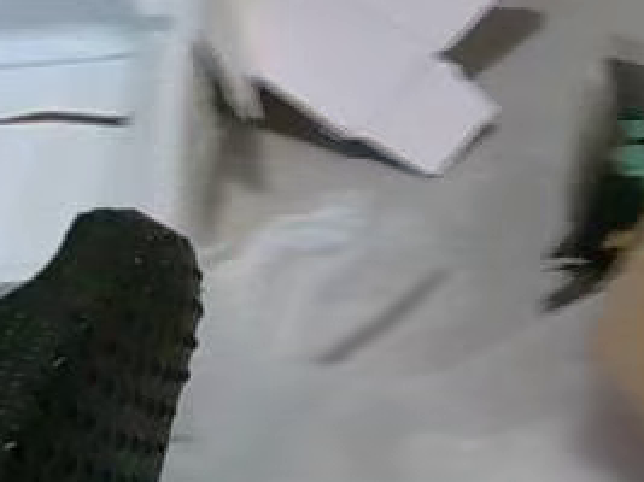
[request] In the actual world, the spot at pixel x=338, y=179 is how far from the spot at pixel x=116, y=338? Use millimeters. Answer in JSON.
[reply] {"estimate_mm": 196}
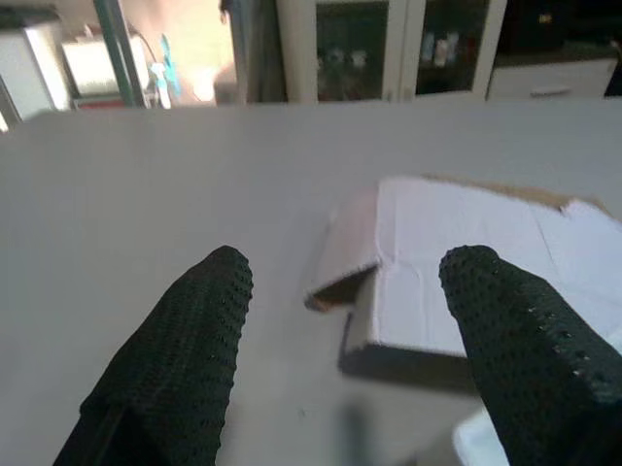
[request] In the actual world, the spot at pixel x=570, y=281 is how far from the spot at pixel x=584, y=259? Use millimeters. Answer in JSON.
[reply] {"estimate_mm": 25}
